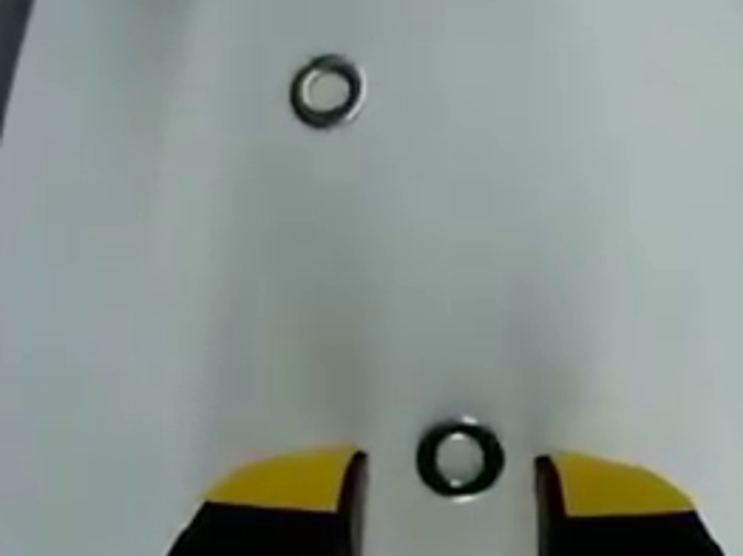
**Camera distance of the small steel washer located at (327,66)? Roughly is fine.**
15cm

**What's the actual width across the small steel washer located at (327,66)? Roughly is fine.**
2cm

